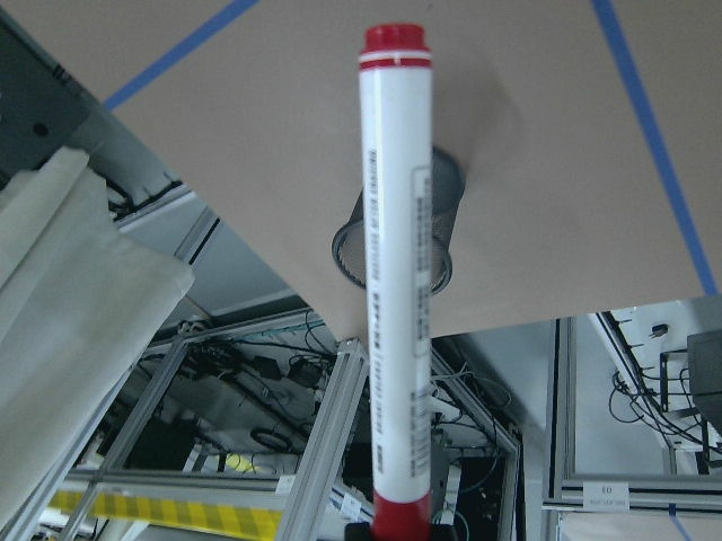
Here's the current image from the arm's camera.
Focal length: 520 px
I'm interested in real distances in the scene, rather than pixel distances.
range pixel (557, 173) to pixel (473, 126) - 7.9cm
farther object (pixel (95, 342) | pixel (441, 86)) - Pixel (95, 342)
range to pixel (473, 126) - 40.8cm
depth to pixel (540, 163) - 41.6cm
pixel (326, 114) depth from viewpoint - 43.5cm
distance from camera to pixel (557, 173) - 41.8cm
distance pixel (540, 163) to pixel (441, 86) - 10.2cm
